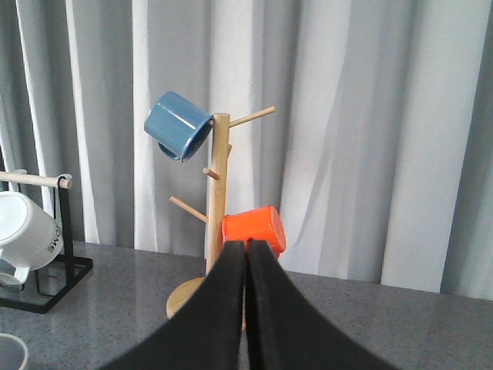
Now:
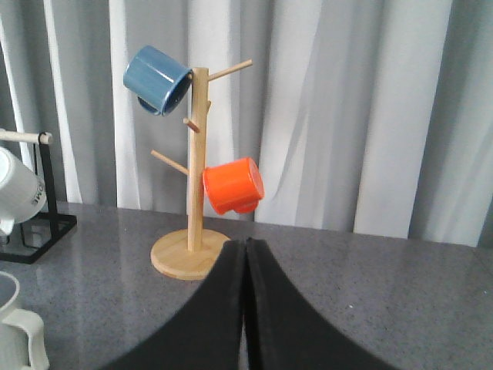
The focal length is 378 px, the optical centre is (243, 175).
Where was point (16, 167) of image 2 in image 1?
[34, 215]
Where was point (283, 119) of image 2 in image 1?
[306, 163]
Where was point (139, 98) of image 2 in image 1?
[160, 144]
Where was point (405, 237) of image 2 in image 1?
[437, 292]
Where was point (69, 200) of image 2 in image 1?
[87, 240]
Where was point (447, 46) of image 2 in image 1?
[481, 92]
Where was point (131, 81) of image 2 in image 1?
[152, 127]
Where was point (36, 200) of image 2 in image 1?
[53, 247]
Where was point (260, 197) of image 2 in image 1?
[282, 249]
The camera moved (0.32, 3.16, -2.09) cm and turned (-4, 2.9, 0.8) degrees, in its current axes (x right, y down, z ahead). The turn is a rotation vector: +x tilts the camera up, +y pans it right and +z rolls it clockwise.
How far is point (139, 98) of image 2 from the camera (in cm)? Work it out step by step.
Match in image 1: (160, 144)
Lens distortion: small
Corrected for the turn = (160, 144) rotated by (4, -2.9, -0.8) degrees = (138, 118)
Disparity in y = 118 − 98 = 20 px
Pixels from centre = 118 − 175 = -57 px
Depth = (focal length × move down − pixels from centre × move ahead) / disparity = (378 × 3.16 − (-57) × (-2.09)) / 20 = (1194.48 − 119.13) / 20 = 1075.35 / 20 = 53.8 cm
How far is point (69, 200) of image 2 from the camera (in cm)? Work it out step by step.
Match in image 1: (87, 240)
Lens distortion: small
Corrected for the turn = (87, 240) rotated by (4, -2.9, -0.8) degrees = (67, 217)
Disparity in y = 217 − 200 = 17 px
Pixels from centre = 217 − 175 = 42 px
Depth = (focal length × move down − pixels from centre × move ahead) / disparity = (378 × 3.16 − 42 × (-2.09)) / 17 = (1194.48 − (-87.78)) / 17 = 1282.26 / 17 = 75.4 cm
